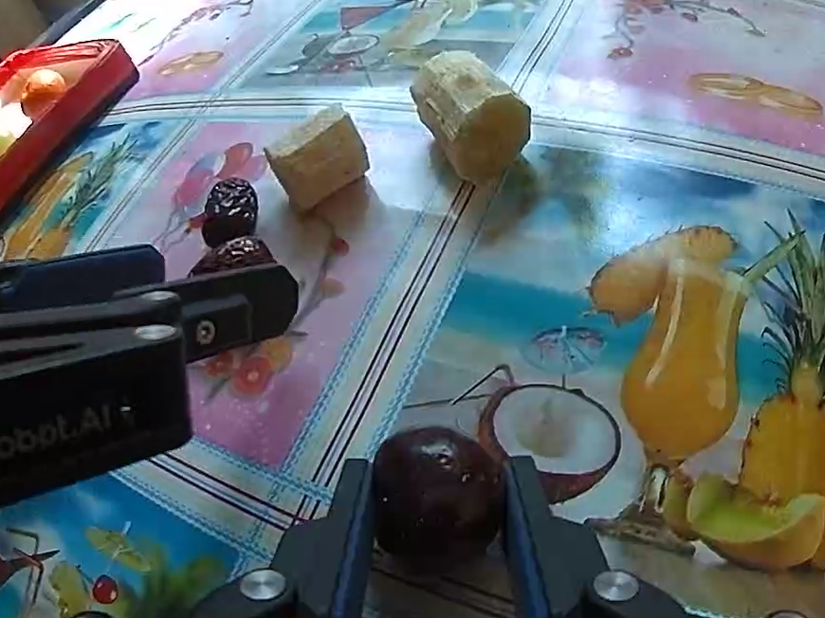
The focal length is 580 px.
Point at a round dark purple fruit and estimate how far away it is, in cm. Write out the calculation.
Location: (439, 481)
Endpoints: (434, 425), (441, 561)
Size in the image = sqrt((441 - 434)^2 + (561 - 425)^2) = 136 px
Actual size: about 2.7 cm
Distance = focal length * actual size / size in the image = 580 * 2.7 / 136 = 11.5 cm
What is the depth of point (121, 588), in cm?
13.1
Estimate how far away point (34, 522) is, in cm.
14.7
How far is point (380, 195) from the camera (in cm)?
18.9
